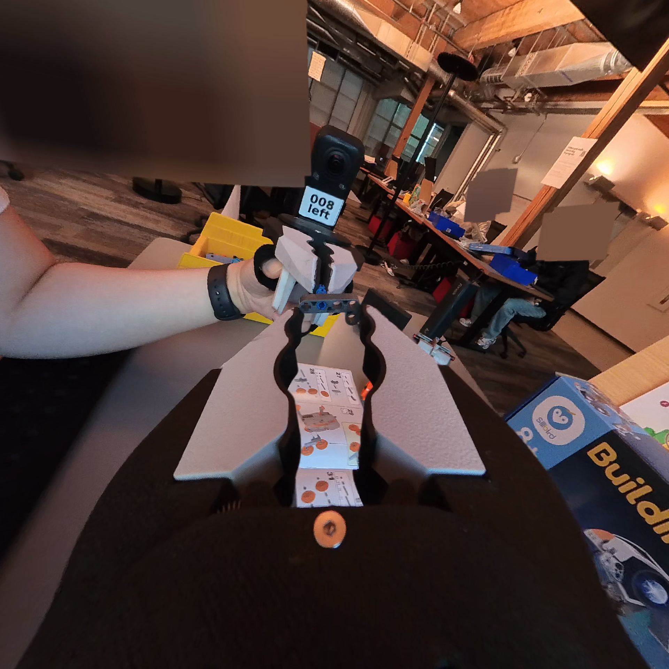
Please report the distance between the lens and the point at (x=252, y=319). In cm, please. 51.9 centimetres
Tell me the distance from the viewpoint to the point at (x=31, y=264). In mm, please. 269 millimetres
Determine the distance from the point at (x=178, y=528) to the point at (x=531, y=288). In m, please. 2.667 metres
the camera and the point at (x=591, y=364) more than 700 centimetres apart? no
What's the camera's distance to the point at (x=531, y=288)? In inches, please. 85.8 inches
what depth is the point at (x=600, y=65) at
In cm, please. 296.5 centimetres
